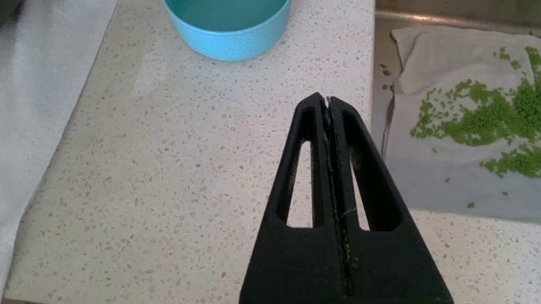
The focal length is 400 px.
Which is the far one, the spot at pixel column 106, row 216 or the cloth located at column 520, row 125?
cloth located at column 520, row 125
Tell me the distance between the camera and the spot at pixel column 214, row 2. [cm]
34.7
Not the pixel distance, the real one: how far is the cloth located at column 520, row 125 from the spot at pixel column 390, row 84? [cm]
17.3
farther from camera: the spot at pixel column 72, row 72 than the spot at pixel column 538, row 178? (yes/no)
no
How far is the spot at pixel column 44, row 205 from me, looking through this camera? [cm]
29.1
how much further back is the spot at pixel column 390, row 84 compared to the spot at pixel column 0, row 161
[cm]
23.3
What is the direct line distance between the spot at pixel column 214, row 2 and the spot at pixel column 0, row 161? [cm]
20.8
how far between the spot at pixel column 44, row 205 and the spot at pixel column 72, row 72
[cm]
11.1
